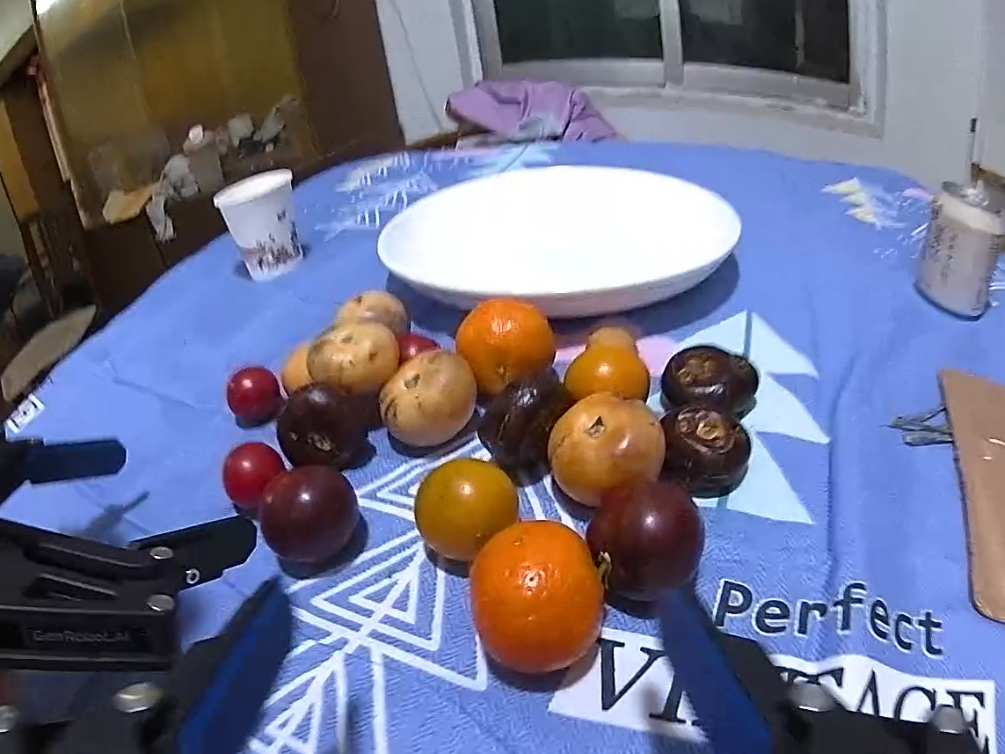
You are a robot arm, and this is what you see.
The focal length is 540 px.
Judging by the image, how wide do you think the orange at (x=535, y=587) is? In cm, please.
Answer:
Probably around 3.8 centimetres.
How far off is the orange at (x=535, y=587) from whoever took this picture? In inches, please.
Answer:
5.6 inches, roughly.
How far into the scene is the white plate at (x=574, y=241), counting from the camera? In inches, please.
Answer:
About 15.2 inches from the camera.
